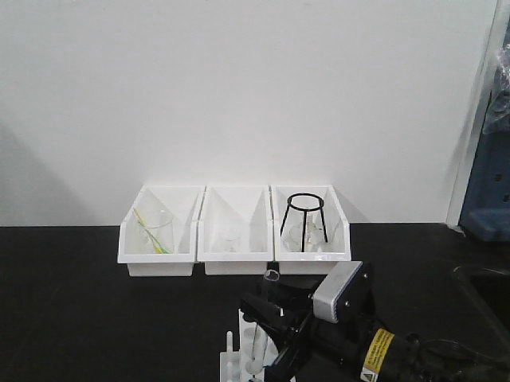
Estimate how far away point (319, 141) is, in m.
0.932
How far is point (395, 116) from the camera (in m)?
0.920
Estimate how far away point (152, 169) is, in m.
0.952
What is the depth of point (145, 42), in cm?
84.0
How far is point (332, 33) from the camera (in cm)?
83.7
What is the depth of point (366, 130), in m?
0.924
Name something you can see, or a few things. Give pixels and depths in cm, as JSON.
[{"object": "clear flask in right bin", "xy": [292, 239], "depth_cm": 94.1}, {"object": "black wire tripod stand", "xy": [290, 205], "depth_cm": 98.1}, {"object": "blue grey pegboard drying rack", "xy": [485, 210], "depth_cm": 97.8}, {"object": "yellow green stirring rod", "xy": [158, 246], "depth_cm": 90.1}]
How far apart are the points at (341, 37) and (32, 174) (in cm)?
79.3
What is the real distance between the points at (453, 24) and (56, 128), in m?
0.914
